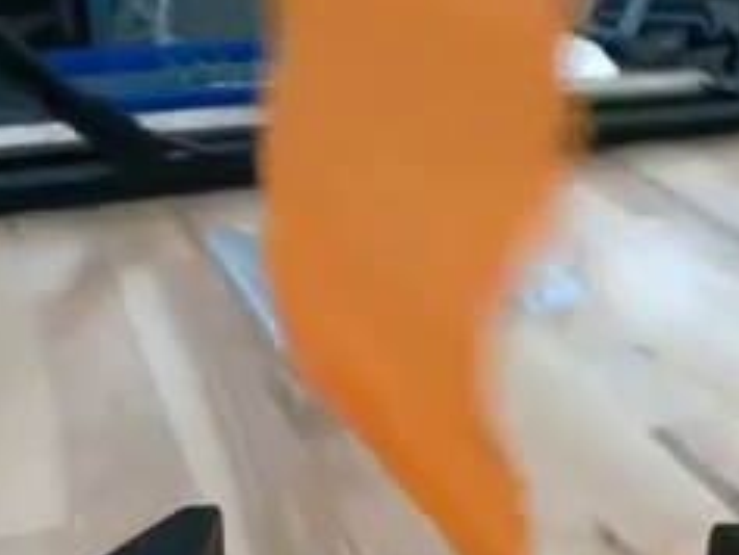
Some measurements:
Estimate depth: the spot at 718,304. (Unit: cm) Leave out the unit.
50.9
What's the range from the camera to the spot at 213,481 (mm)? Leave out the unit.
366
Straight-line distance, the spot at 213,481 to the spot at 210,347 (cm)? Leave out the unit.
10.2
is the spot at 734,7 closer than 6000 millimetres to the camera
Yes
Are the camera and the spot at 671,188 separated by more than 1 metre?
No
